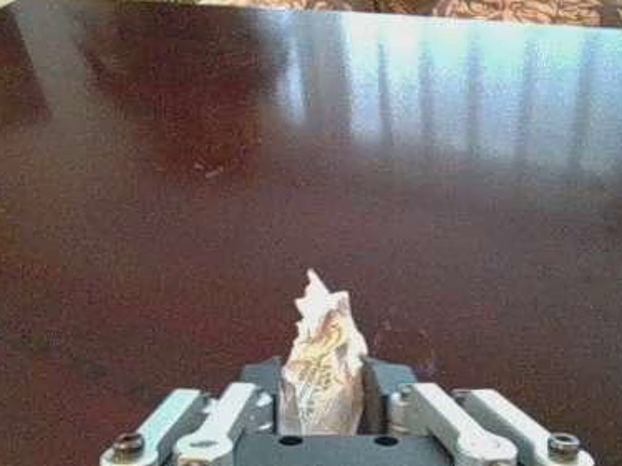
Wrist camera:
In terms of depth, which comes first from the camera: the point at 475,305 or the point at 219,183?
The point at 475,305

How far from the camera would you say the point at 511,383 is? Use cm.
21.9cm

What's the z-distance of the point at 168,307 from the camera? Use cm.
26.4cm

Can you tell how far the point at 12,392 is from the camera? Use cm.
23.4cm

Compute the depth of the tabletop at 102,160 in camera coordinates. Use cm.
37.2cm

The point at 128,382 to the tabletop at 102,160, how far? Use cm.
17.8cm

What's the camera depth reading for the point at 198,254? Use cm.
29.0cm

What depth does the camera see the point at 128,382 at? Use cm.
23.3cm

